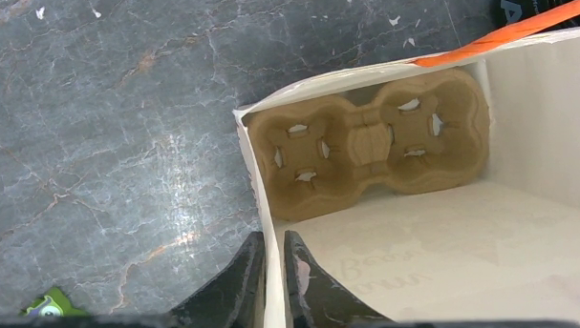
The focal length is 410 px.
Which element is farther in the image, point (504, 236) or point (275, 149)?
point (275, 149)

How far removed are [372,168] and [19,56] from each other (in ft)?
1.054

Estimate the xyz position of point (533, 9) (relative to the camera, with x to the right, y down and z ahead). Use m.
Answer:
(0.190, -0.121, 0.333)

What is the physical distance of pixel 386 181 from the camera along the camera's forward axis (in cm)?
33.1

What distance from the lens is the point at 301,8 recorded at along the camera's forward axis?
0.384 meters

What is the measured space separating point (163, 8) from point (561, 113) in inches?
12.48

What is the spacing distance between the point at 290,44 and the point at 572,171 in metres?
0.246

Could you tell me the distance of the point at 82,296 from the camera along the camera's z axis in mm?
396

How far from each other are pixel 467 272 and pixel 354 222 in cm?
10.6

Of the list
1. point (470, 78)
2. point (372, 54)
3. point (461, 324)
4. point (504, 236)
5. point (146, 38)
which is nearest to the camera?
point (461, 324)

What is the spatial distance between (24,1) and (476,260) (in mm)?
405

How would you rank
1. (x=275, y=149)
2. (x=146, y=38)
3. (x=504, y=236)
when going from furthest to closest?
(x=146, y=38) → (x=275, y=149) → (x=504, y=236)

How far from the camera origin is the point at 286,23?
384 millimetres

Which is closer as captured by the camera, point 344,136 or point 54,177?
point 344,136

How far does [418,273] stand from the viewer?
0.729 feet

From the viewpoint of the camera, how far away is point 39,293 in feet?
1.282

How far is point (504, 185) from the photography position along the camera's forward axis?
312mm

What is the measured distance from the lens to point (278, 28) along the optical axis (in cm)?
38.4

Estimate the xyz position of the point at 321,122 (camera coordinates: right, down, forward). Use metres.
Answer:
(0.025, -0.033, 0.341)

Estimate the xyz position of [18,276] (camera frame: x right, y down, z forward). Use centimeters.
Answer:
(-26.5, 10.9, 38.6)

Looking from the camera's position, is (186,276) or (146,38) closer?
(146,38)

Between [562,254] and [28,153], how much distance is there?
1.368 feet

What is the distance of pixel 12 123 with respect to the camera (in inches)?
14.49
